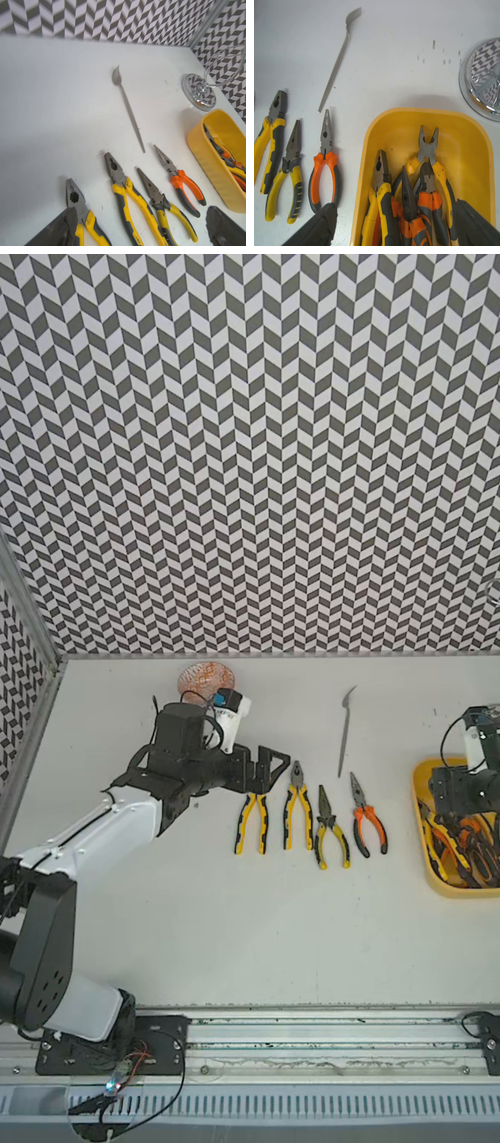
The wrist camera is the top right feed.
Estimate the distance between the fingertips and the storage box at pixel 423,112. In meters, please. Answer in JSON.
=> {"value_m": 0.125}
